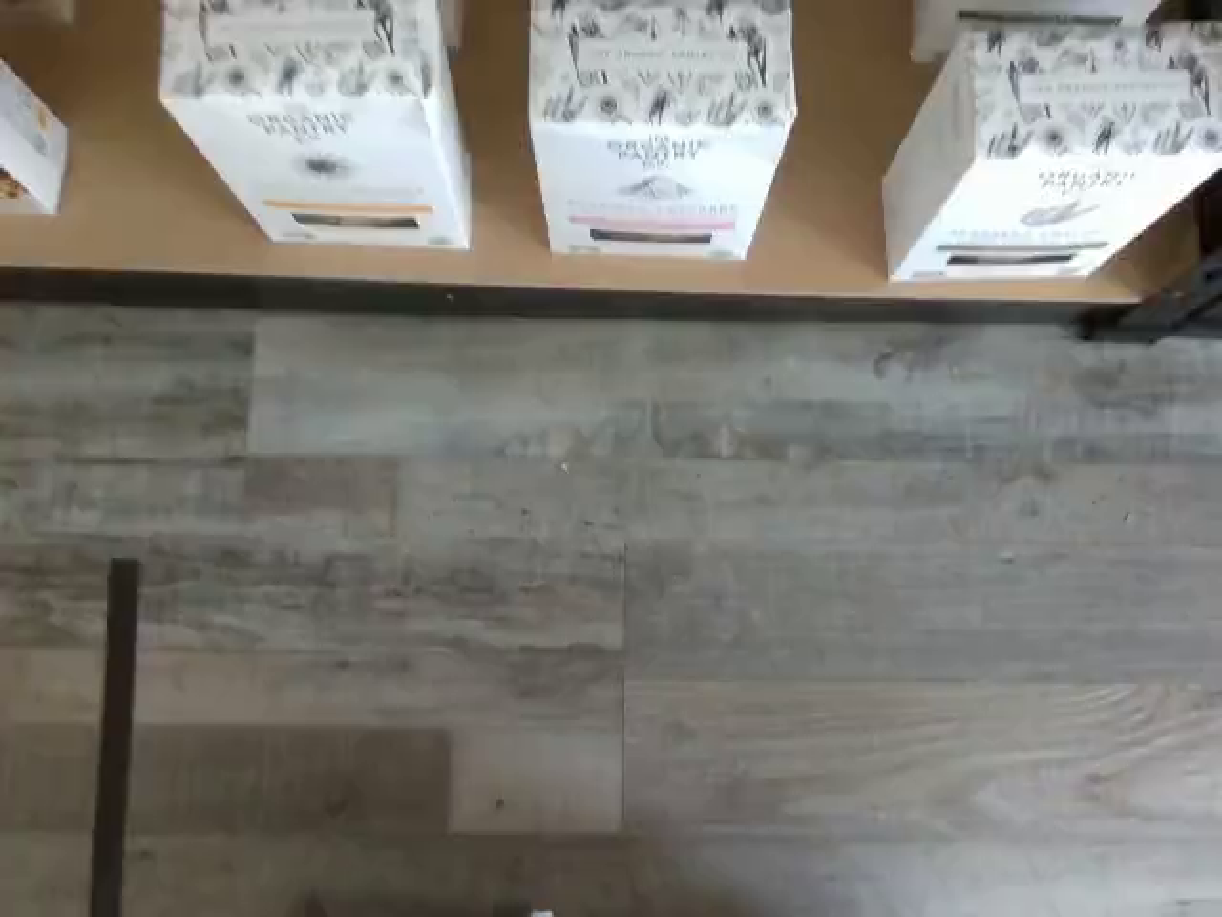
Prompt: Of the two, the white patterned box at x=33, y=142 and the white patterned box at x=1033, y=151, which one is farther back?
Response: white patterned box at x=33, y=142

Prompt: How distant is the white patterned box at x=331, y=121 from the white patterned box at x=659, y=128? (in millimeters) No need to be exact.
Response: 156

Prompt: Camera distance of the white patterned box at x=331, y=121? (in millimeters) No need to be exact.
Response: 547

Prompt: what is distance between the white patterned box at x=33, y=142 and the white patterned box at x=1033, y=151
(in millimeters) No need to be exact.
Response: 552

